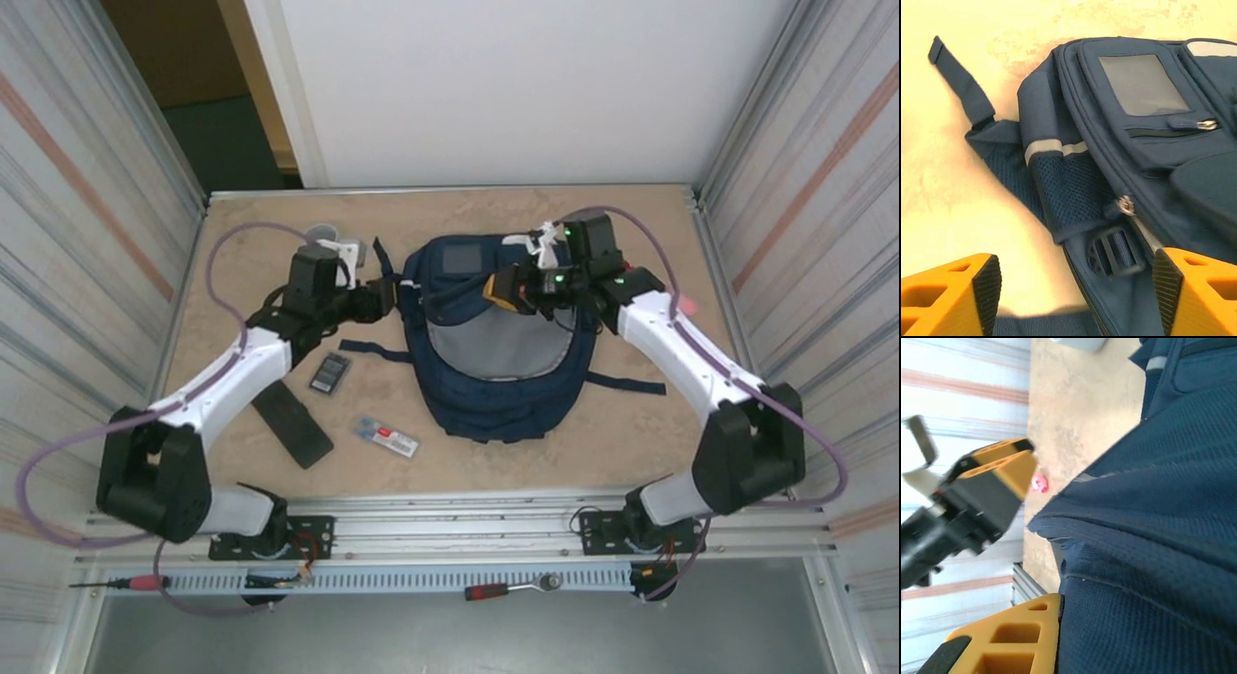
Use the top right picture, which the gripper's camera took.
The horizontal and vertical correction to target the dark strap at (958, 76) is 114 mm left and 23 mm up.
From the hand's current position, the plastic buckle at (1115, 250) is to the right.
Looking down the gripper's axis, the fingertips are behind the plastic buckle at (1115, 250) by 86 mm.
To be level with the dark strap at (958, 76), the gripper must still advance 215 mm.
